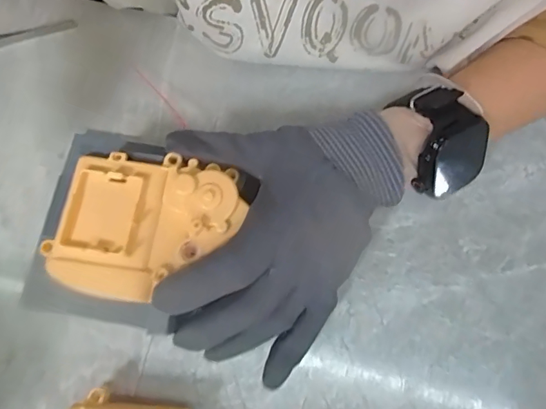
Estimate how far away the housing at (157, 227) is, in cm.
22.5
